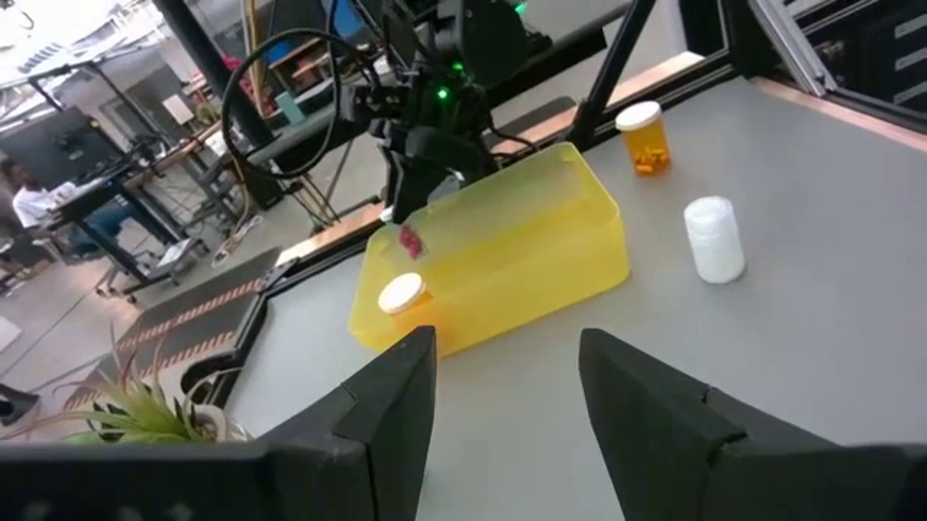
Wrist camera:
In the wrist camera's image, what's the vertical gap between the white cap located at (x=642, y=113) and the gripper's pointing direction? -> Up: 4 centimeters.
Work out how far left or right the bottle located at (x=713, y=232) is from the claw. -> Right: 16 centimeters.
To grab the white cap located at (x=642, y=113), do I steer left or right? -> Right.
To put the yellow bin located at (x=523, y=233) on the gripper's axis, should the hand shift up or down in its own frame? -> Down.
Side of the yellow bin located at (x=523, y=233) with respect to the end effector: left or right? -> Right.
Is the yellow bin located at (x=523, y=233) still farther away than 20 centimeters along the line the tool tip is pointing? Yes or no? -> Yes.
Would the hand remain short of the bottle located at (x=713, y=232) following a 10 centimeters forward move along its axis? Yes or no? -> Yes.
